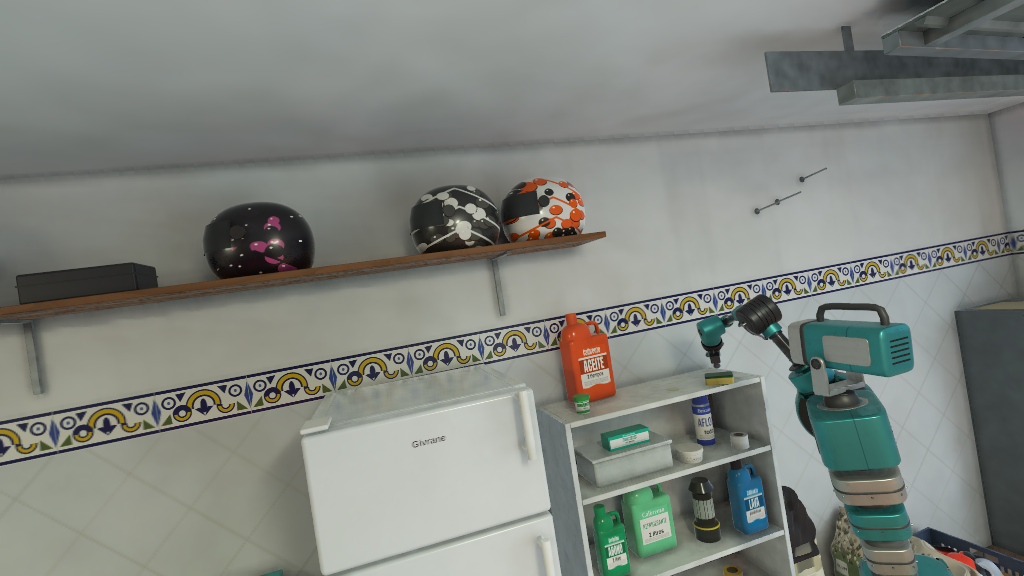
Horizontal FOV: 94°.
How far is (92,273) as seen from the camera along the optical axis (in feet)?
4.162

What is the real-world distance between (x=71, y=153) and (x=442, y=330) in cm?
116.5

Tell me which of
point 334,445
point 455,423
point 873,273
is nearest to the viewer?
point 334,445

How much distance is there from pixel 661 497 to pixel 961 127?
100.98 inches

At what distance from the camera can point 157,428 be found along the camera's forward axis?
1487 mm

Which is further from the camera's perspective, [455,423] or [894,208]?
[894,208]

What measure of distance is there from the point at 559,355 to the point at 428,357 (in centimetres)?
50.1

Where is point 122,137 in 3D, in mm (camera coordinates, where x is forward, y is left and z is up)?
(1262, 1021, 395)

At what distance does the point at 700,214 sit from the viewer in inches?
81.46

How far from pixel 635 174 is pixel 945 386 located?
1964 mm

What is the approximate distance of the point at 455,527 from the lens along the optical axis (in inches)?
44.95

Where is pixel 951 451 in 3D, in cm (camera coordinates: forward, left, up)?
(240.0, -219.2, -81.5)

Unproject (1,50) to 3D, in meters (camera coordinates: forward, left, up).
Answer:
(0.845, 0.896, 0.417)

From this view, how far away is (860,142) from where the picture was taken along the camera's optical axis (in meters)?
2.340

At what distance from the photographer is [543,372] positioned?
6.028 feet

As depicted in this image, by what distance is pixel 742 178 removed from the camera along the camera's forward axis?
7.016 ft

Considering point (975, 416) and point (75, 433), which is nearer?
point (75, 433)

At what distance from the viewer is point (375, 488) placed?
1.097 meters

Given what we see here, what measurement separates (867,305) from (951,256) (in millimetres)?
2086

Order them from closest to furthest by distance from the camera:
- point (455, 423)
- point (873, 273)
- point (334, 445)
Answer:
point (334, 445)
point (455, 423)
point (873, 273)

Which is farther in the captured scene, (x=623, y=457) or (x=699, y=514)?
(x=699, y=514)

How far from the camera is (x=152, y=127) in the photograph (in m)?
1.231

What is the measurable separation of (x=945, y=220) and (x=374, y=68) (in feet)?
9.485
